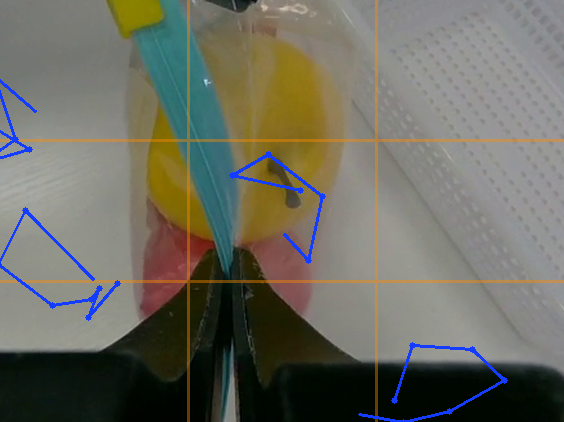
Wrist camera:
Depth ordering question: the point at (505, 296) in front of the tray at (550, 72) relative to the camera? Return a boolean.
True
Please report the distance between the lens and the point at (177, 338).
About 8.3 centimeters.
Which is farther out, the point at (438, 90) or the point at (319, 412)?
The point at (438, 90).
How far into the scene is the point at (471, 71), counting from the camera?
About 47.3 centimeters.
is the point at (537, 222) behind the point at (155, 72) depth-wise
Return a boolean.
True
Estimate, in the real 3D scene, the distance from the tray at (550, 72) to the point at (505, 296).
About 23.9 centimeters.
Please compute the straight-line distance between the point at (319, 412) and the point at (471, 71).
About 49.4 centimeters.
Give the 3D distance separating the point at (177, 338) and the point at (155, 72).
About 6.2 centimeters.
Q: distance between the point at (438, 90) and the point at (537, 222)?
About 14.0 centimeters.
